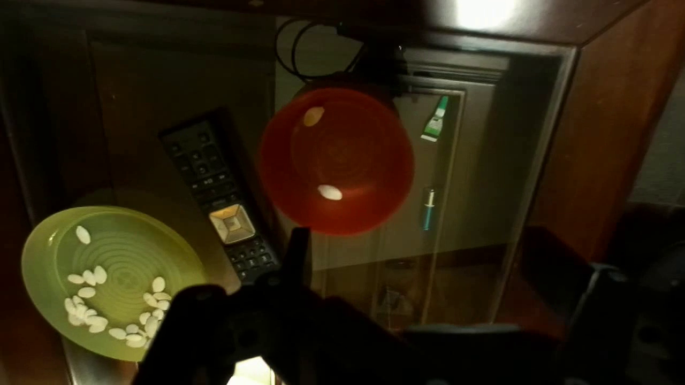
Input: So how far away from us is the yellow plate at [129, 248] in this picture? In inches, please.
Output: ~15 inches
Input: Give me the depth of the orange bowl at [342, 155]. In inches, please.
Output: ~13 inches
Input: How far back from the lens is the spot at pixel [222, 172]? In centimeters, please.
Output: ~33 centimeters
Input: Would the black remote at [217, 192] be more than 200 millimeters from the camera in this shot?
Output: yes
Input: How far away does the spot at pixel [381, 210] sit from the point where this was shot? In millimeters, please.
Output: ~329 millimeters
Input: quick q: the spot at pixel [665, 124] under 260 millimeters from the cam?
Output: no
